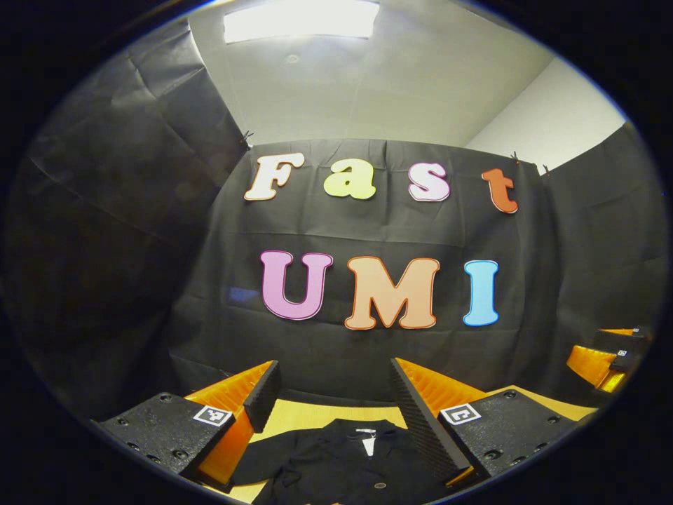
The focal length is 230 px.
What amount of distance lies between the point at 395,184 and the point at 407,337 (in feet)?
2.318

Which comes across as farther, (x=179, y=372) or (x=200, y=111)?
(x=179, y=372)

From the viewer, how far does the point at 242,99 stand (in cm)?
152.5

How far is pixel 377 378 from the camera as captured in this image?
0.690 m

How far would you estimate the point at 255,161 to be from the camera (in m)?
1.045

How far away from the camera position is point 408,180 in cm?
89.1

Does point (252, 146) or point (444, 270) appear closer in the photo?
point (444, 270)

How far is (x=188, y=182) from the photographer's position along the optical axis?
702 millimetres

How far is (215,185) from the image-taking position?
902 mm

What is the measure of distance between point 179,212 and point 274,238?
0.430 meters

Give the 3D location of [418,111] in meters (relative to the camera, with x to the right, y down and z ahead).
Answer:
(0.751, -1.473, 1.549)

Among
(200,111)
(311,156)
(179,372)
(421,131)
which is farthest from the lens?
(421,131)

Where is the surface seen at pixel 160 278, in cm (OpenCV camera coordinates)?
(-68.6, 11.0, 65.7)

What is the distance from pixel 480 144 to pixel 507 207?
135.0cm

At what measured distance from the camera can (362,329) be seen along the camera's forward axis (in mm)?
755

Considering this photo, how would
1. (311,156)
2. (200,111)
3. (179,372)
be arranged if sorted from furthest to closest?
1. (311,156)
2. (179,372)
3. (200,111)

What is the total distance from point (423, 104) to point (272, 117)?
4.891ft

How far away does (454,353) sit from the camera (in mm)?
663

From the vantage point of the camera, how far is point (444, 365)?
658mm

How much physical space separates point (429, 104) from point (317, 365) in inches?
90.04

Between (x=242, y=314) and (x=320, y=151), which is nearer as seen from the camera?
(x=242, y=314)

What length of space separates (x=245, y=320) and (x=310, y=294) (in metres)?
0.311

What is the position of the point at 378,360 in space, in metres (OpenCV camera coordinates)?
(0.153, 0.445, 0.712)
